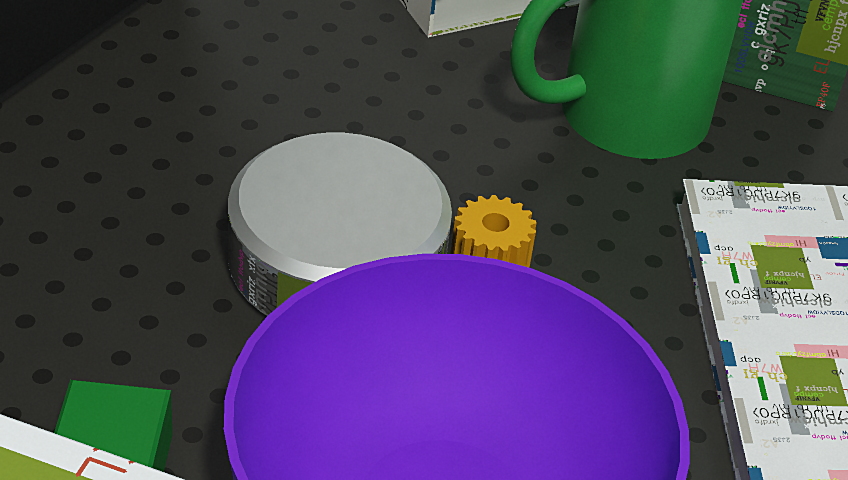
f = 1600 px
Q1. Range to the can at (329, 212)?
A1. 599 mm

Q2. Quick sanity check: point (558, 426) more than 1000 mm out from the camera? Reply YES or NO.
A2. NO

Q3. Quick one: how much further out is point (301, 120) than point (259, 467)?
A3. 172 mm

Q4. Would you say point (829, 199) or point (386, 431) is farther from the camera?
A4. Point (829, 199)

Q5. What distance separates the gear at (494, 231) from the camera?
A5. 638 mm

